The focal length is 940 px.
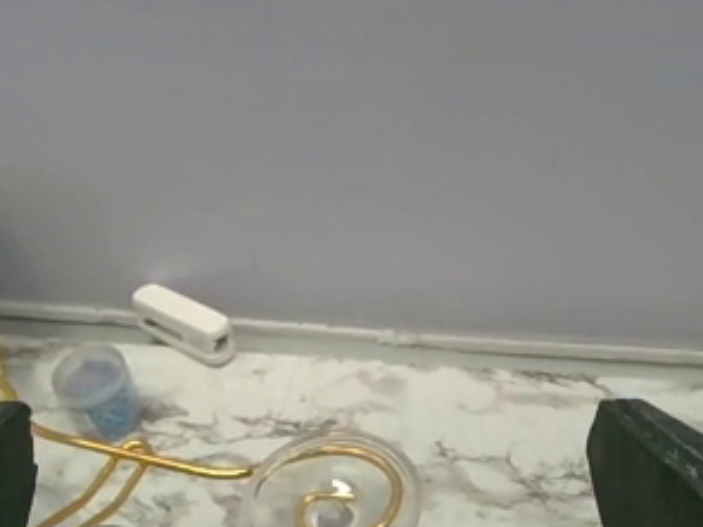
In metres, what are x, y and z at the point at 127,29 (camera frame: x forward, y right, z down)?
(0.661, -0.157, -0.163)

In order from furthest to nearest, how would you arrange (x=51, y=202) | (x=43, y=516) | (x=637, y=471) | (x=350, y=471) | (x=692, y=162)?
(x=51, y=202) > (x=43, y=516) > (x=692, y=162) > (x=350, y=471) > (x=637, y=471)

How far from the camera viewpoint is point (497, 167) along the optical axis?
66.8 centimetres

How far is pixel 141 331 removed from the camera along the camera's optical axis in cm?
84.3

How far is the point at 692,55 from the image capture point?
1.903ft

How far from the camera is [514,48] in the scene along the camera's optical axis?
23.80 inches

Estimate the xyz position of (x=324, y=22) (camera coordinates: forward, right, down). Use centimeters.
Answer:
(62.4, -1.8, -15.9)

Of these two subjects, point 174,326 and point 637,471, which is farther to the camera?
point 174,326

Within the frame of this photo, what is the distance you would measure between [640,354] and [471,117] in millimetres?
243

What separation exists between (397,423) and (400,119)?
230 mm

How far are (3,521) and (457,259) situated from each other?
0.620m

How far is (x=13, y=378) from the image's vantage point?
31.93 inches

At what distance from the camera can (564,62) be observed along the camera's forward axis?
603mm

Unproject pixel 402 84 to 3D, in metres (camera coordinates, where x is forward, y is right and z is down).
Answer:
(0.641, 0.035, -0.121)

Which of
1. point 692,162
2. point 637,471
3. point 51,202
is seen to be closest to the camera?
point 637,471

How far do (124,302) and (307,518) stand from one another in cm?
54.3

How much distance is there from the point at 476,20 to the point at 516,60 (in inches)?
1.48

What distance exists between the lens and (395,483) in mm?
362

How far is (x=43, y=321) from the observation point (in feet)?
2.863

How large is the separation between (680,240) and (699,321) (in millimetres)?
84

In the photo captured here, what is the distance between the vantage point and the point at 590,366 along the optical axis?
0.735 m

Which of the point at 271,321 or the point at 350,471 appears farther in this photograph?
the point at 271,321

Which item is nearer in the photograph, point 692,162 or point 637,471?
point 637,471
